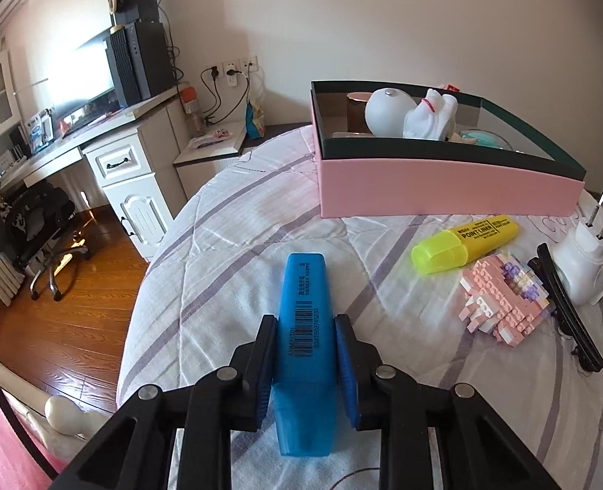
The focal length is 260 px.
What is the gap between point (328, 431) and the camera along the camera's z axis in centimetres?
7.9

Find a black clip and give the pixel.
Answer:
(566, 308)

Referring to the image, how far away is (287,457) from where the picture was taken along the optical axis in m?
0.08

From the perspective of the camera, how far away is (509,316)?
0.10m

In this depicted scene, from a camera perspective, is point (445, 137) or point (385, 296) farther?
point (445, 137)

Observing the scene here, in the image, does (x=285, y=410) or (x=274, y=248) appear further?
(x=274, y=248)

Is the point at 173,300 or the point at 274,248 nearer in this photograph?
the point at 173,300

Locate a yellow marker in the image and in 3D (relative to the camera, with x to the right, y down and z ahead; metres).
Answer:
(466,245), at (0.101, 0.000, 0.140)

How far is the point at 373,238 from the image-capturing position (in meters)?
0.17

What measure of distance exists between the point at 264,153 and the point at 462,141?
20.2cm

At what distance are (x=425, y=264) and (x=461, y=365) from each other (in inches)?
2.42

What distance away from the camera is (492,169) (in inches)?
6.03

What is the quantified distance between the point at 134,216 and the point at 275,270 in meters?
1.12

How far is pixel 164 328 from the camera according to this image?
12.6 cm

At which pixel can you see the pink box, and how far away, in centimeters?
[438, 187], 16.9 centimeters

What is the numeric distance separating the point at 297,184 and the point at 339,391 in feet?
0.55

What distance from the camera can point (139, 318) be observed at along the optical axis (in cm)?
13.4

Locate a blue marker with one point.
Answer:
(305, 342)

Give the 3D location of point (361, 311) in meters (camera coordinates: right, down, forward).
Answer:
(0.031, 0.033, 0.129)

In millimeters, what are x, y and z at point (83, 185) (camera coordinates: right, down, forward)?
(-1656, -469, 1460)

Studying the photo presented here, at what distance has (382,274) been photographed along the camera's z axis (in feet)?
0.48
